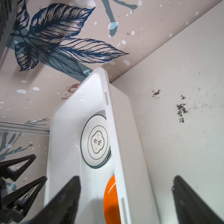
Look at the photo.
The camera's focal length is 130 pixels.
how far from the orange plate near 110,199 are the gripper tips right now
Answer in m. 0.343 metres.
